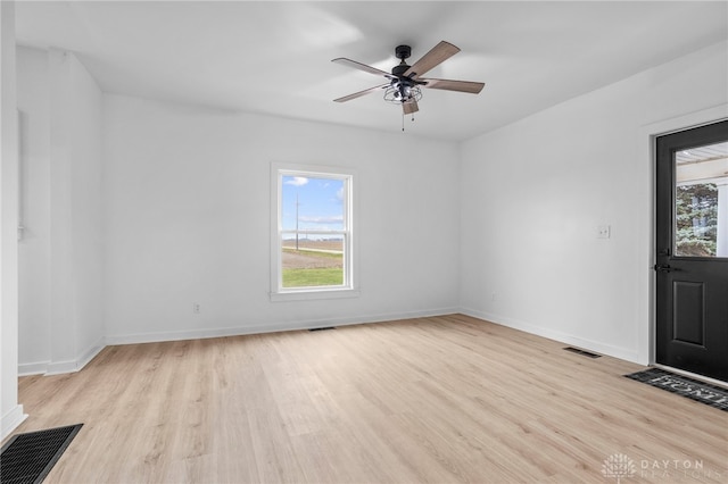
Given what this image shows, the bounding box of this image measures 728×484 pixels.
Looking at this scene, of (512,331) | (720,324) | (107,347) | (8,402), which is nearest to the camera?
(8,402)

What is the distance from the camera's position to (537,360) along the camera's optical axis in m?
3.61

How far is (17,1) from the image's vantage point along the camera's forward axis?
8.25ft

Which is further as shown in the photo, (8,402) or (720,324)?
(720,324)

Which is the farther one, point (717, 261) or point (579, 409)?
point (717, 261)

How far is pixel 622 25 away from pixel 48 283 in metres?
5.11

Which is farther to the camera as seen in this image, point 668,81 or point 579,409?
point 668,81

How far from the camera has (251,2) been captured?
251 cm

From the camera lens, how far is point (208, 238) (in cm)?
449

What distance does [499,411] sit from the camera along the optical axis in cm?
251

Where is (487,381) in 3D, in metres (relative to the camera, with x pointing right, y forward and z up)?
(1.03, 3.07, -1.17)

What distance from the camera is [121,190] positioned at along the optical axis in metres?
4.13

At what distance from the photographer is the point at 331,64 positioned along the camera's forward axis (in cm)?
334

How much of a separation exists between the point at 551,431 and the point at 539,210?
10.1 ft

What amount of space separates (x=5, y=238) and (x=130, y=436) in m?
1.41

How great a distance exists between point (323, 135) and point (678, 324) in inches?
175

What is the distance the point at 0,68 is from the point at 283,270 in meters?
3.35

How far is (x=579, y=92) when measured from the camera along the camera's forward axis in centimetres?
400

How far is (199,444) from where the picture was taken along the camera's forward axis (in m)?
2.09

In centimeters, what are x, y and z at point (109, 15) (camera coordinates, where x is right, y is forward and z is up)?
(-184, 265, 164)

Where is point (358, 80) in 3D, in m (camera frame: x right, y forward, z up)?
(-0.05, 3.67, 1.62)

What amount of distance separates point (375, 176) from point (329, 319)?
7.18 feet

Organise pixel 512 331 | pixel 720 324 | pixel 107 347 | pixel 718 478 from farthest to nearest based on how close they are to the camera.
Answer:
pixel 512 331
pixel 107 347
pixel 720 324
pixel 718 478
